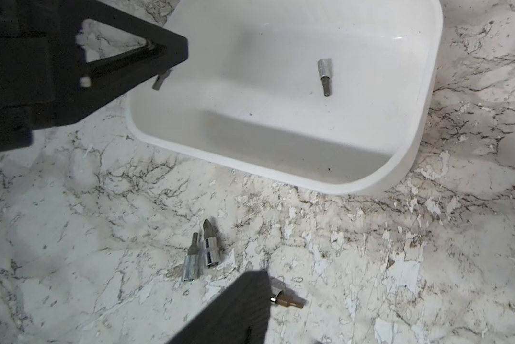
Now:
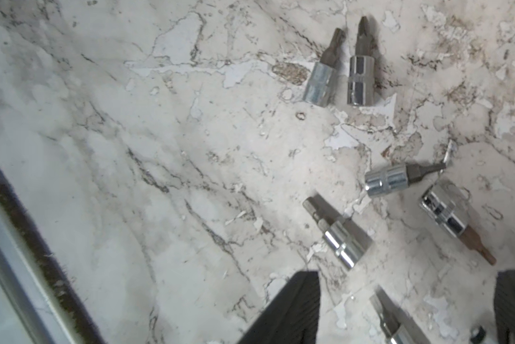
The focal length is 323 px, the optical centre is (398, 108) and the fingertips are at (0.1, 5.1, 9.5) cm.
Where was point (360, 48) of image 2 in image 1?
[206, 235]
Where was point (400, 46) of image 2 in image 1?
[229, 223]
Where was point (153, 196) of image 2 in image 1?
out of view
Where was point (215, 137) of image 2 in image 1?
[138, 339]
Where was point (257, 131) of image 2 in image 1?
[163, 318]
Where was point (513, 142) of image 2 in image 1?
[295, 236]
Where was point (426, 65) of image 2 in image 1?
[244, 224]
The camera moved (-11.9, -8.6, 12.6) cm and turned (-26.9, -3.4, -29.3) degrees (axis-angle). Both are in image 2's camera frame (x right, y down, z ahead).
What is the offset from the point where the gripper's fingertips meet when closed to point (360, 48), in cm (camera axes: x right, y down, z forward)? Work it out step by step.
Match in image 1: (206, 235)
Lens distortion: small
Corrected for the turn = (206, 235) rotated by (26.9, 3.4, 29.3) degrees = (233, -18)
Shift in x = 233 − 360 = -127 px
Pixels from centre = 233 − 398 = -165 px
Depth = (focal length × move right − pixels from centre × move ahead) / shift = (323 × (-11.9) − (-165) × 12.6) / (-127) = (-3843.7 − (-2079)) / (-127) = -1764.7 / (-127) = 13.9 cm
Right of the camera ≈ -1.7 cm
Down from the camera ≈ -2.4 cm
Offset = (right, down, depth) − fingertips = (-1.7, -2.4, 13.9) − (0.1, 5.1, 9.5) = (-1.8, -7.5, 4.4) cm
If I closed now, would that point be between the fingertips? no
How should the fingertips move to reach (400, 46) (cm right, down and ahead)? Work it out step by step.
Match in image 1: (229, 223)
Lens distortion: small
Corrected for the turn = (229, 223) rotated by (26.9, 3.4, 29.3) degrees = (256, -18)
Shift in x = 256 − 400 = -144 px
Pixels from centre = 256 − 398 = -142 px
Depth = (focal length × move right − pixels from centre × move ahead) / shift = (323 × (-11.9) − (-142) × 12.6) / (-144) = (-3843.7 − (-1789.2)) / (-144) = -2054.5 / (-144) = 14.3 cm
Right of the camera ≈ 0.1 cm
Down from the camera ≈ -2.5 cm
Offset = (right, down, depth) − fingertips = (0.1, -2.5, 14.3) − (0.1, 5.1, 9.5) = (0.0, -7.6, 4.8) cm
If I closed now, would that point be between the fingertips? no
